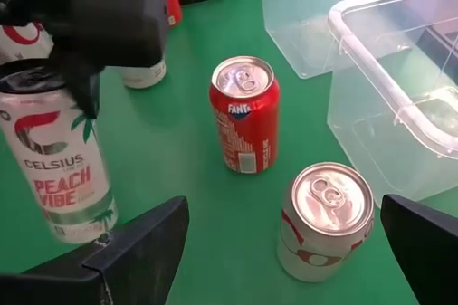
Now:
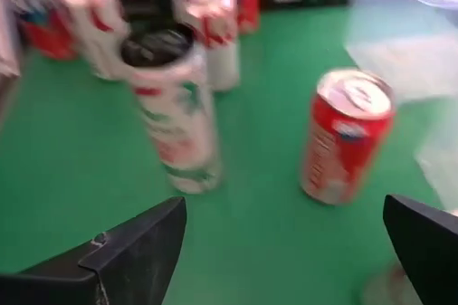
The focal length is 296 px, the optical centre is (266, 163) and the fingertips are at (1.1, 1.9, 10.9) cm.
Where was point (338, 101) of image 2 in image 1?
[227, 88]
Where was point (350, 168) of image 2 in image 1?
[250, 140]
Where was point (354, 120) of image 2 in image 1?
[242, 100]
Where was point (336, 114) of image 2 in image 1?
[227, 99]
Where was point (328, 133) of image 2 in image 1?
[225, 116]
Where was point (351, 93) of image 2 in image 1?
[236, 78]
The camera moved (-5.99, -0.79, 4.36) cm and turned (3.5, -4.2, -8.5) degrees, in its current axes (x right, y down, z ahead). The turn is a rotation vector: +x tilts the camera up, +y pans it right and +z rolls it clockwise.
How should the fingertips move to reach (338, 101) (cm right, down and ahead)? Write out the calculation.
Match in image 1: (227, 88)
Lens distortion: small
Without the rotation = (227, 88) rotated by (-3.5, 4.2, 8.5) degrees = (259, 104)
Parallax in x = 259 - 338 = -79 px
Pixels from centre = 259 - 266 = -7 px
Depth = (focal length * move right - pixels from centre * move ahead) / parallax = (296 * (-5.99) - (-7) * 4.36) / (-79) = (-1773.04 - (-30.52)) / (-79) = -1742.52 / (-79) = 22.1 cm
Right of the camera = (x - centre x) * depth / focal length = (338 - 266) * 22.1 / 296 = 5.4 cm
Down from the camera = (y - centre y) * depth / focal length = (101 - 163) * 22.1 / 296 = -4.6 cm
From the fingertips = (right, down, depth) - fingertips = (5.4, -4.6, 22.1) - (1.1, 1.9, 10.9) = (4.3, -6.5, 11.2) cm
Would the fingertips close on that exact spot? no
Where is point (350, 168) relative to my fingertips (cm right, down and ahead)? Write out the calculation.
Match in image 1: (250, 140)
Lens distortion: small
Without the rotation = (250, 140) rotated by (-3.5, 4.2, 8.5) degrees = (274, 158)
Parallax in x = 274 - 350 = -76 px
Pixels from centre = 274 - 266 = 8 px
Depth = (focal length * move right - pixels from centre * move ahead) / parallax = (296 * (-5.99) - 8 * 4.36) / (-76) = (-1773.04 - 34.88) / (-76) = -1807.92 / (-76) = 23.8 cm
Right of the camera = (x - centre x) * depth / focal length = (350 - 266) * 23.8 / 296 = 6.8 cm
Down from the camera = (y - centre y) * depth / focal length = (168 - 163) * 23.8 / 296 = 0.4 cm
From the fingertips = (right, down, depth) - fingertips = (6.8, 0.4, 23.8) - (1.1, 1.9, 10.9) = (5.7, -1.5, 12.9) cm
Would the fingertips close on that exact spot? no
